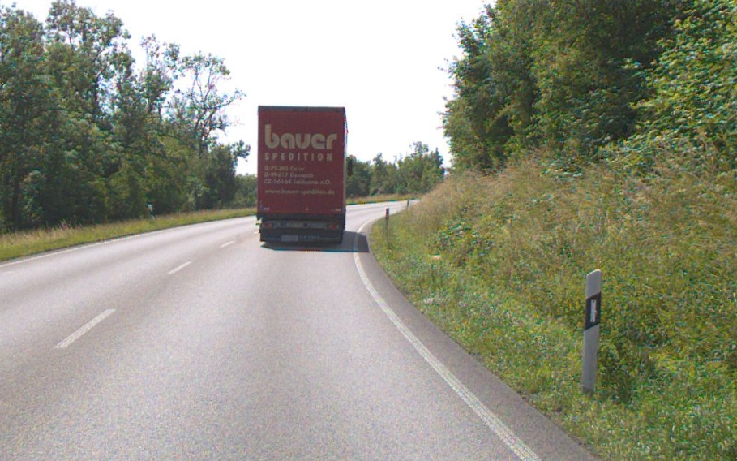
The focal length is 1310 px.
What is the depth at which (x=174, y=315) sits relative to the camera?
1655 cm

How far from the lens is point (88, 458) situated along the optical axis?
761 cm

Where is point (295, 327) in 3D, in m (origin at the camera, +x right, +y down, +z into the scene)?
(-0.85, 1.08, 15.32)

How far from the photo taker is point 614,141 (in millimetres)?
22379

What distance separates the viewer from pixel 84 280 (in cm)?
2256

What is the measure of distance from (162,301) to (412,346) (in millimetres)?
5776

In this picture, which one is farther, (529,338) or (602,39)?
(602,39)

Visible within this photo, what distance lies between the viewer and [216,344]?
13.5m

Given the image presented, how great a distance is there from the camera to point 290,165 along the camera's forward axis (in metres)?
37.5

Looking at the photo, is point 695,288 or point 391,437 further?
point 695,288

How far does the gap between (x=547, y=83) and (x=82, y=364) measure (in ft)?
71.7

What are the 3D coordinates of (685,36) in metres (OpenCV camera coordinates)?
(6.35, -3.72, 26.73)

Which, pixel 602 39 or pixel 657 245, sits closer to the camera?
pixel 657 245

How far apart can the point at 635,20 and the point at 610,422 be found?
70.8ft

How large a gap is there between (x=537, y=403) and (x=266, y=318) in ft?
22.0

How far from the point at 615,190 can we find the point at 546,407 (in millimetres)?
9929

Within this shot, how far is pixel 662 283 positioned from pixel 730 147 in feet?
15.8

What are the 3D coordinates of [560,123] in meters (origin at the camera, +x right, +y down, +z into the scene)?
(4.68, -2.49, 32.41)

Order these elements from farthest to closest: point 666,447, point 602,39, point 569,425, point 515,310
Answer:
point 602,39, point 515,310, point 569,425, point 666,447

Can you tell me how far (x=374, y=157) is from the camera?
37.6 metres

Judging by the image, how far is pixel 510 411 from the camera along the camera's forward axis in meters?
9.70

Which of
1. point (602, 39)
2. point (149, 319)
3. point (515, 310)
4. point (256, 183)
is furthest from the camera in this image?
point (256, 183)

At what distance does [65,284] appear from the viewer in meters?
21.6
